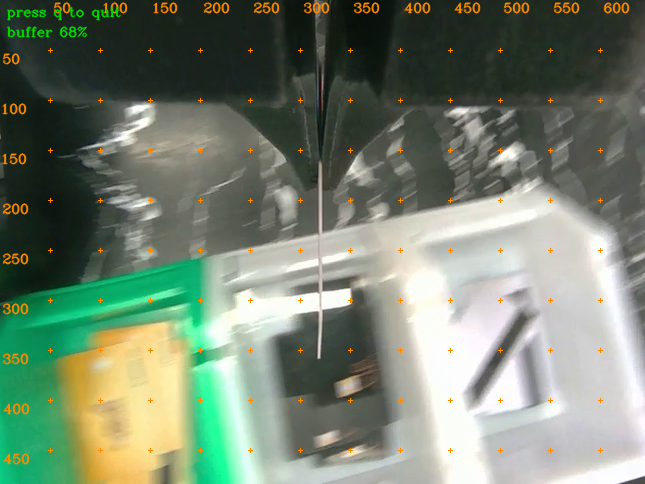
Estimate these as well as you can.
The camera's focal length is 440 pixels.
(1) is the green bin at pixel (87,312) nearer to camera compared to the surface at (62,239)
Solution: Yes.
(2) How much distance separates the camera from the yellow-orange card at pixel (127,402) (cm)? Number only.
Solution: 28.9
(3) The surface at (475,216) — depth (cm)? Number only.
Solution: 29.6
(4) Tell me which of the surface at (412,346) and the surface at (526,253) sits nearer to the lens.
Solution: surface at (412,346)
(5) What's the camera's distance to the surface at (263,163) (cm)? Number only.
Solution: 32.3
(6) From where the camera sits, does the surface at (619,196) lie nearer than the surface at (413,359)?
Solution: No.
